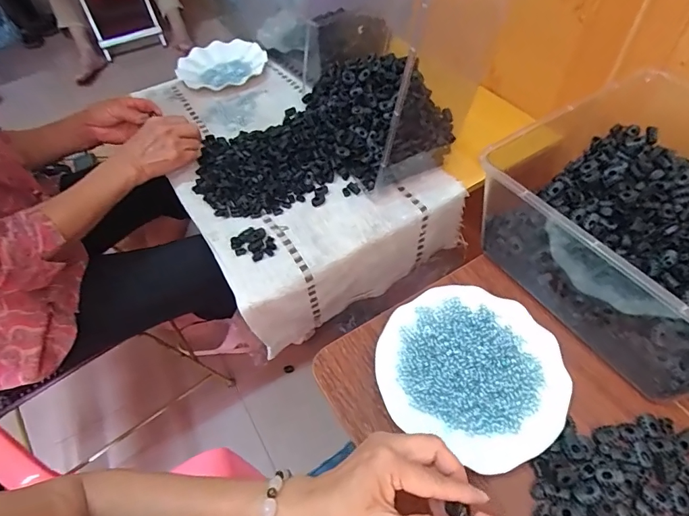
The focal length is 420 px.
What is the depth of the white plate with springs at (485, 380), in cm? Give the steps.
Opposite edges: (376, 381), (573, 383)
Real size ≈ 20.3 cm
Size in pixels = √((573 - 376)² + (383 - 381)²) = 197 px
Depth = focal length × real size / size in pixels = 420 × 20.3 / 197 = 43.3 cm
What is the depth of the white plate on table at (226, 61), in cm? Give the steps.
Opposite edges: (176, 75), (267, 53)
Real size ≈ 20.0 cm
Size in pixels = √((267 - 176)² + (75 - 53)²) = 94 px
Depth = focal length × real size / size in pixels = 420 × 20.0 / 94 = 89.4 cm
